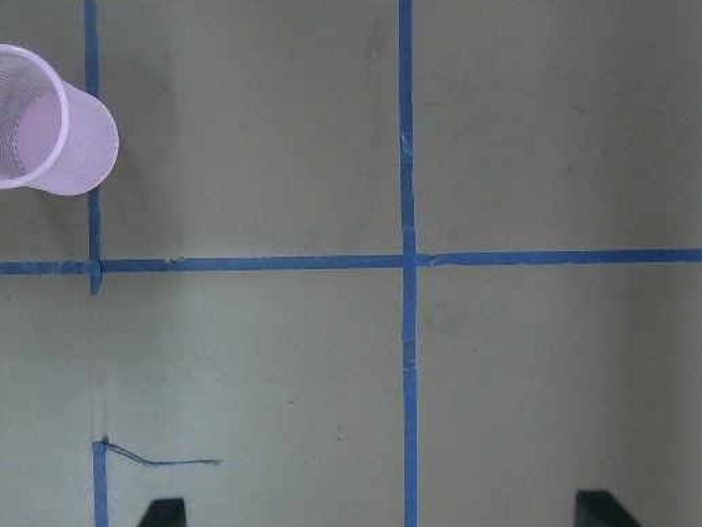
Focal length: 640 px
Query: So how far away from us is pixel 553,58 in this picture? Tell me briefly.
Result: The camera is separated from pixel 553,58 by 498 mm.
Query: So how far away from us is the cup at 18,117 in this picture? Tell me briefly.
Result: The camera is separated from the cup at 18,117 by 484 mm.
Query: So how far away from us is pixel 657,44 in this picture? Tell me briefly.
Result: The camera is separated from pixel 657,44 by 499 mm.
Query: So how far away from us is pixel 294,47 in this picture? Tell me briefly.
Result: The camera is separated from pixel 294,47 by 496 mm.
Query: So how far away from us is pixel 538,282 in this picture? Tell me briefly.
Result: The camera is separated from pixel 538,282 by 501 mm.
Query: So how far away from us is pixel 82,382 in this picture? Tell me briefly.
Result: The camera is separated from pixel 82,382 by 498 mm.
